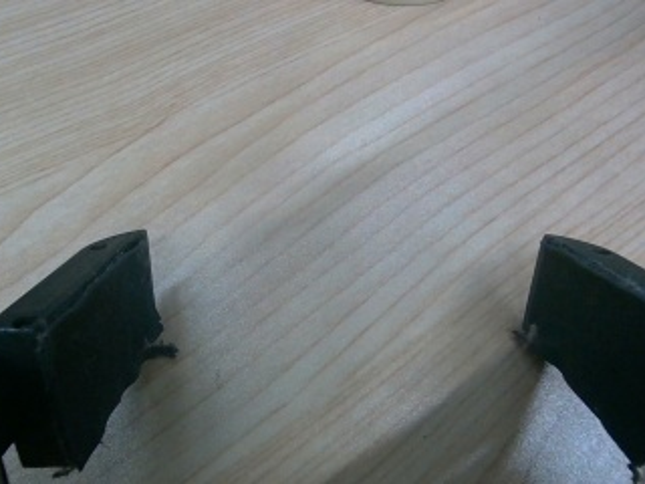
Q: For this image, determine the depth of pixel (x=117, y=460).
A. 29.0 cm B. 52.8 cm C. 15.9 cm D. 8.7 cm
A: D
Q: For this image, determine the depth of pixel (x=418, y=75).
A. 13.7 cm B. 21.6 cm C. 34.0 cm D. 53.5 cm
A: A
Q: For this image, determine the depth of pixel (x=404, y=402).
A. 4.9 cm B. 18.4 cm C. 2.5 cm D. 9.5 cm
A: D
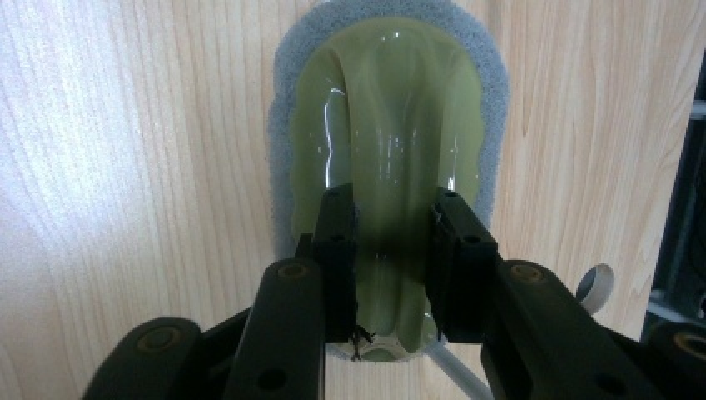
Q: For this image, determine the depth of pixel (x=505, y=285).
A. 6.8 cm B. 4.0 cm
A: A
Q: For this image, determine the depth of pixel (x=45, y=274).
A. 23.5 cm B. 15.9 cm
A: B
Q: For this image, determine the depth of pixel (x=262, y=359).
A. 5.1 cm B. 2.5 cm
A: A
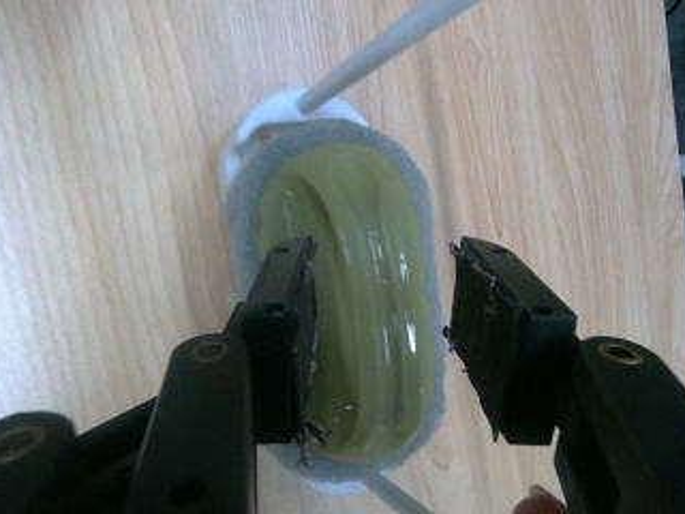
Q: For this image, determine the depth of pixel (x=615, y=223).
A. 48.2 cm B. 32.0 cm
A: B
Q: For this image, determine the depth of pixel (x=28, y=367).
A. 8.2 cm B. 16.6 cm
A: B
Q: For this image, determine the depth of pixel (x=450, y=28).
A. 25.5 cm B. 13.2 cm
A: A
